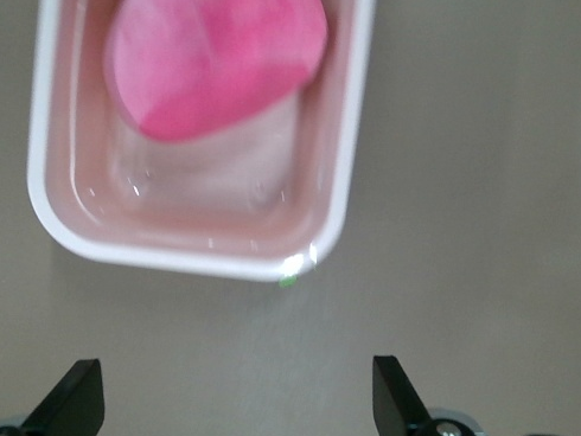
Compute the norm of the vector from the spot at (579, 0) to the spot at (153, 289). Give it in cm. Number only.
54.8
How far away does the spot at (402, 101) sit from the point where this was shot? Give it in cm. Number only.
48.5
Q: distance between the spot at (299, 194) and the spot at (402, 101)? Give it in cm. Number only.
15.4
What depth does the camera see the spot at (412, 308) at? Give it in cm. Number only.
51.1
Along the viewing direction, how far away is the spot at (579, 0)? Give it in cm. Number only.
49.2
